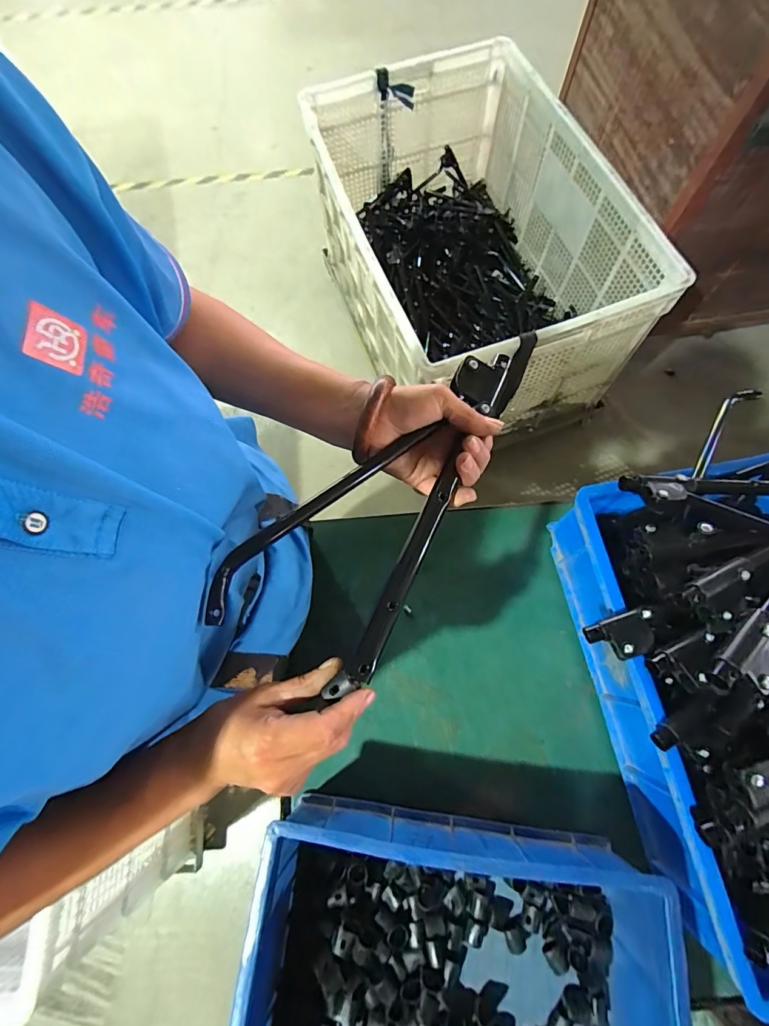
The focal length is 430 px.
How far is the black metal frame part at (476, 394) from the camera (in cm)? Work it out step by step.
Edges: (203, 617), (536, 344)
Real span ≈ 33.7 cm
Span in pixels = √((536 − 203)² + (617 − 344)²) = 431 px
Depth = focal length × real span / span in pixels = 430 × 33.7 / 431 = 33.6 cm
